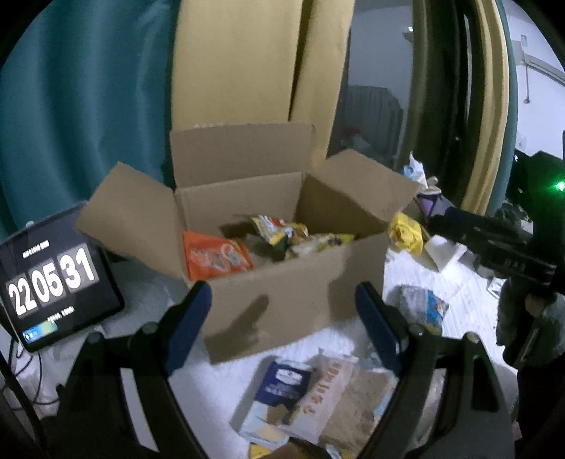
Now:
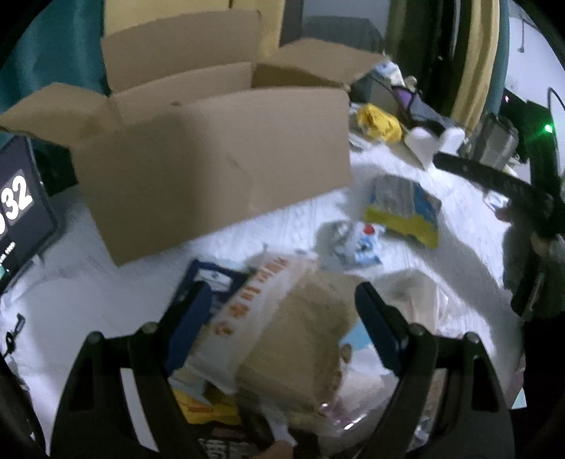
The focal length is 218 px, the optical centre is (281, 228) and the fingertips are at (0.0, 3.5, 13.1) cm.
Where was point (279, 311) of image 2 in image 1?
[341, 400]
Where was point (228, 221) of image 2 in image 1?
[297, 337]
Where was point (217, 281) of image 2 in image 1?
[292, 377]
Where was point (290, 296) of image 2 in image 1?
[346, 389]
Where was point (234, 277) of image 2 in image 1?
[303, 374]
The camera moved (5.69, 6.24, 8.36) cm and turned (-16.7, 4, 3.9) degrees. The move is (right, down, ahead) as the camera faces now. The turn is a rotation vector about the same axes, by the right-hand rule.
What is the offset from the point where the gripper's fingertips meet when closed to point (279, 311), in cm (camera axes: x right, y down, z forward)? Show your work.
Match in image 1: (341, 400)
Lens distortion: too large to triangulate
Depth ≈ 12.1 cm
Right of the camera ≈ -0.1 cm
Down from the camera ≈ 4.9 cm
Offset = (right, down, depth) - fingertips = (-0.1, 4.9, 12.1) - (0.0, 3.5, 13.1) = (-0.1, 1.4, -1.0) cm
If I closed now, would that point be between the fingertips? maybe
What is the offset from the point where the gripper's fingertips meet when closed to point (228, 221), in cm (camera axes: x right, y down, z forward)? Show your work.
Match in image 1: (297, 337)
Lens distortion: too large to triangulate
Depth ≈ 18.7 cm
Right of the camera ≈ -4.7 cm
Down from the camera ≈ -0.6 cm
Offset = (right, down, depth) - fingertips = (-4.7, -0.6, 18.7) - (0.0, 3.5, 13.1) = (-4.7, -4.1, 5.6) cm
If I closed now, would that point be between the fingertips? no
